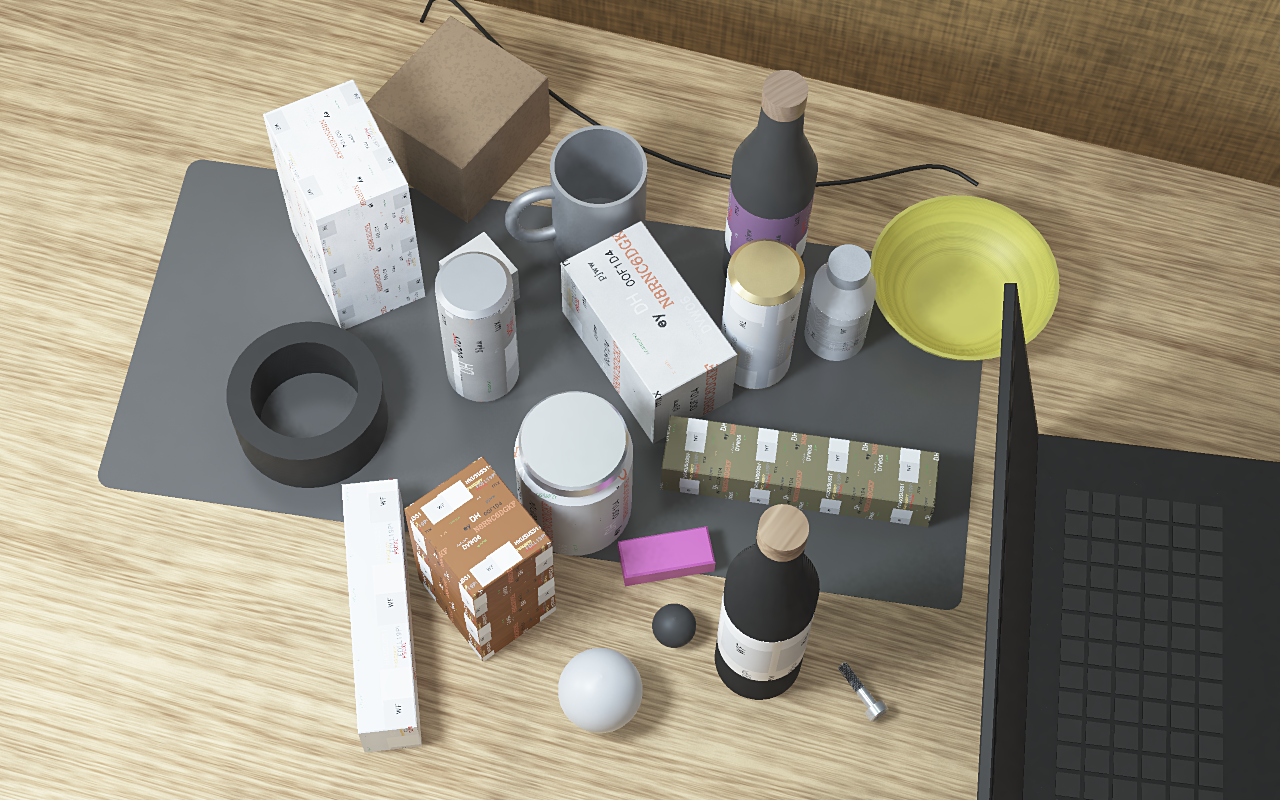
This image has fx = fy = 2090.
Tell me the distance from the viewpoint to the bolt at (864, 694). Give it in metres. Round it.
About 1.4 m

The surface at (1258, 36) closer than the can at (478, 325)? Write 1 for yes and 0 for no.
0

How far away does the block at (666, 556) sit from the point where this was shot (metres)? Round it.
About 1.5 m

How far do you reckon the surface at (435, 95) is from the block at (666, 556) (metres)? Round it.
About 0.4 m

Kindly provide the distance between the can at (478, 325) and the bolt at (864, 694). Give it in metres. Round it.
About 0.4 m

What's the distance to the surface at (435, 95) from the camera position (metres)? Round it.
About 1.6 m

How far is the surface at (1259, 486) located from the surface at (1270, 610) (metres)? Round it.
About 0.1 m

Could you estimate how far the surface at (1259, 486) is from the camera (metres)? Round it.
About 1.5 m

